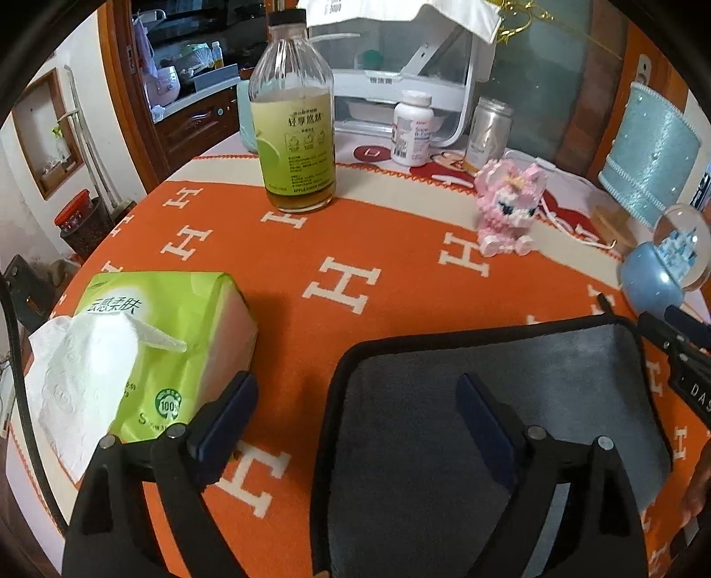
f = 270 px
Please tell me whether the orange tablecloth at [338, 239] or the towel at [555, 396] is farther from the camera.

the orange tablecloth

How far does the green tissue pack at [146, 351] sit from the orange tablecloth at [338, 239]?

0.180 m

Could you tell me how far apart the towel at [555, 396] and point [213, 189] really are?

0.414 m

How far back from the lens is the green tissue pack at [146, 351]?

0.095 m

Please estimate how far point [437, 490] lies from point [257, 284].

0.191 m

does point [253, 216] exceed 0.2 m in distance from the camera

yes

